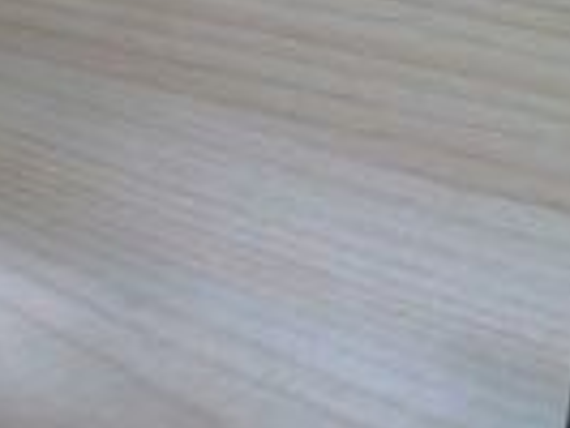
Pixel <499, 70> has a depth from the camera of 16.8 cm.
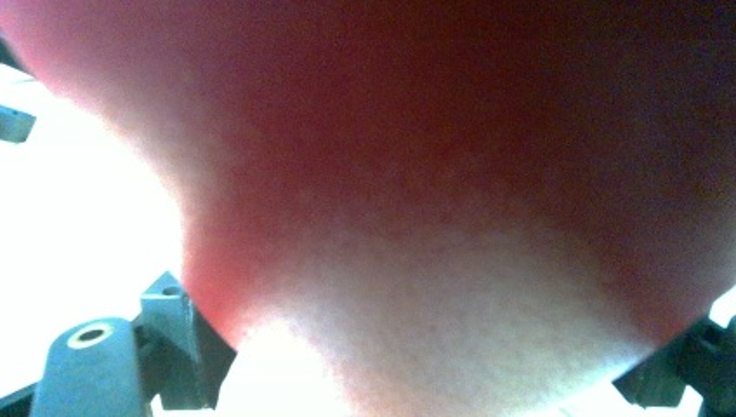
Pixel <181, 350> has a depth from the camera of 7.3 cm.
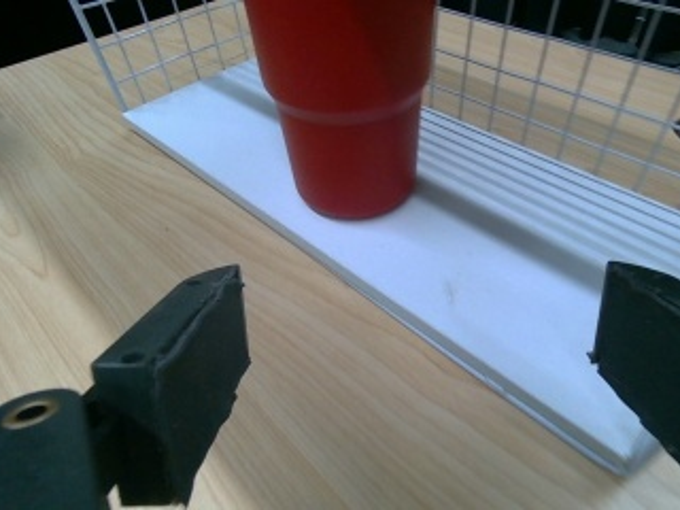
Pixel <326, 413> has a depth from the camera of 20.1 cm.
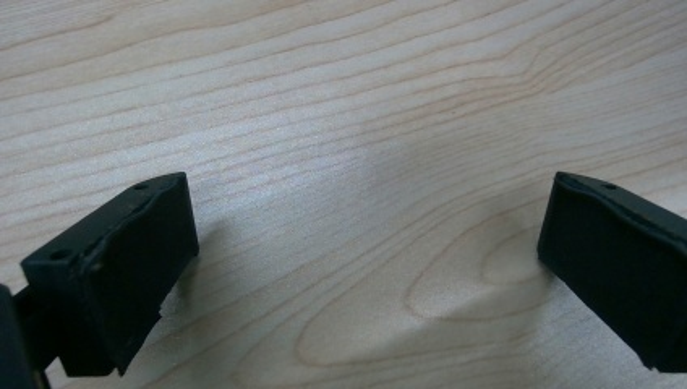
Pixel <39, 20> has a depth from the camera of 12.5 cm.
